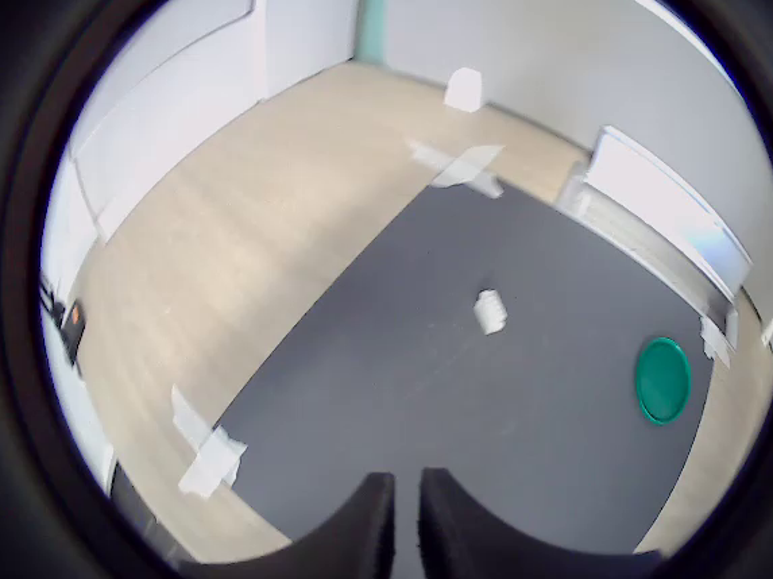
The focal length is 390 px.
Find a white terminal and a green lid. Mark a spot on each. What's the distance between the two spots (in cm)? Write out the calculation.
White terminal: at (489, 311), depth: about 27.6 cm
Green lid: at (661, 381), depth: about 26.1 cm
Difference across the image: about 18.7 cm
Depth difference = 27.6 - 26.1 = 1.5 cm
Total distance = sqrt(difference across the image^2 + depth difference^2) = sqrt(18.7^2 + 1.5^2) = 18.8 cm
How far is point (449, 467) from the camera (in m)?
0.230
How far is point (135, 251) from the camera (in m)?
0.311
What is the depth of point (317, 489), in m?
0.214
